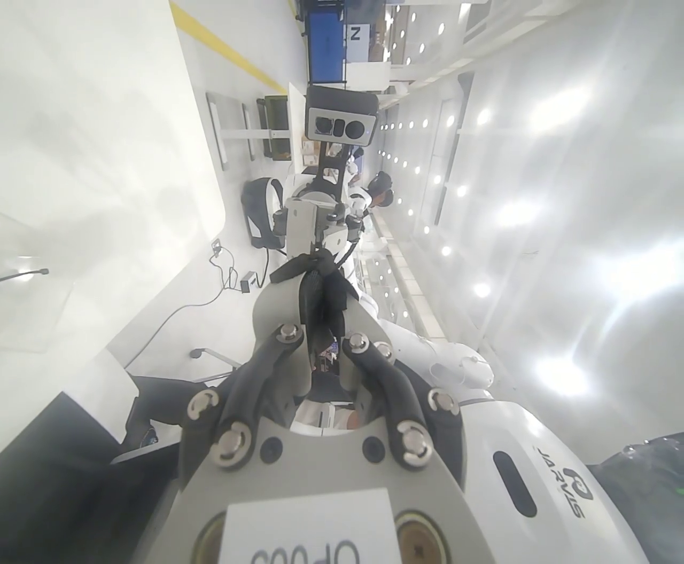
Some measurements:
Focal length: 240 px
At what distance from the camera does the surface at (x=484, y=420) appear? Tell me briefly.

Roughly 1.3 ft from the viewpoint.

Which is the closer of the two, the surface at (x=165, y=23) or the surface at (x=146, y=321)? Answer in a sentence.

The surface at (x=165, y=23) sits closer.

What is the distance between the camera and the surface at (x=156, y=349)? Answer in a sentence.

I'd say 4.1 ft.

